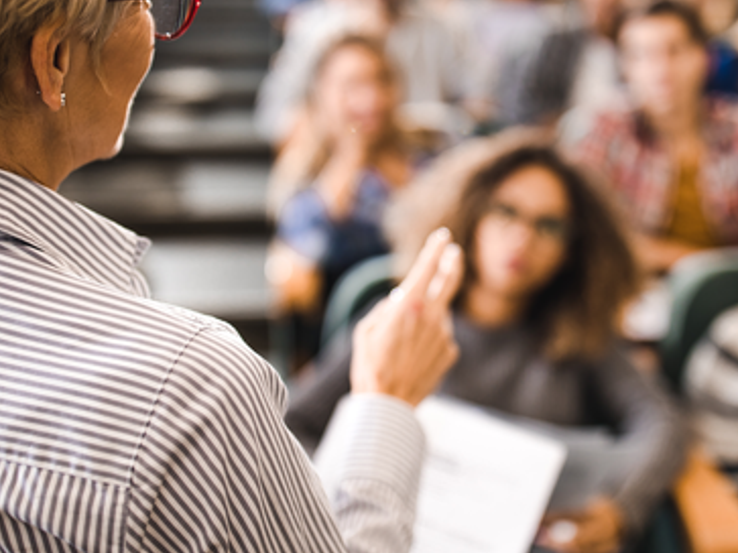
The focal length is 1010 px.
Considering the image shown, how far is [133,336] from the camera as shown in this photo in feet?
1.68

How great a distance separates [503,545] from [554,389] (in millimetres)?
607

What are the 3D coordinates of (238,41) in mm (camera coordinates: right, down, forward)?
(-571, -1039, 4481)

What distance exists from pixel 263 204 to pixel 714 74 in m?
1.53

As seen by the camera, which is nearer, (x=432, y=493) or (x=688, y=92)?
(x=432, y=493)

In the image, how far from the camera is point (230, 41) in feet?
14.7

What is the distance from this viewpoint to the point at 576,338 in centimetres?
153

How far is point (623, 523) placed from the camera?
4.63 ft

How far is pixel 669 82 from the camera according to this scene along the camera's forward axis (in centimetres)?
249

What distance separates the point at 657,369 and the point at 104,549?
1.42m

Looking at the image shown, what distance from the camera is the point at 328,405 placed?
1439 millimetres

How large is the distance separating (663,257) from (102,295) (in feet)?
6.52

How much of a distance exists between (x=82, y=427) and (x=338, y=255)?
1.59 metres

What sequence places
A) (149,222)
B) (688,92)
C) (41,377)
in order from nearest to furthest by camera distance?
(41,377)
(688,92)
(149,222)

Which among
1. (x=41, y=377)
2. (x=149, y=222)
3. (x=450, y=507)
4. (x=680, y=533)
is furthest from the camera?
(x=149, y=222)

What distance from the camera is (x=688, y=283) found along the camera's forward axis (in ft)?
5.68

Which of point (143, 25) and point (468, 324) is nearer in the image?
point (143, 25)

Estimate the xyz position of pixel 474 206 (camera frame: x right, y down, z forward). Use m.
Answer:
(0.16, -0.11, 1.53)

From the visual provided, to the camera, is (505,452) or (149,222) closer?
(505,452)

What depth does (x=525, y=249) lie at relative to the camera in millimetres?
1511

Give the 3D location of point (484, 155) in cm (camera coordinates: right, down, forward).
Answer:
(18, -19, 155)

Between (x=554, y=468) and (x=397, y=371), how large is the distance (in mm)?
377

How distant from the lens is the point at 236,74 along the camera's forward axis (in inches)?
163
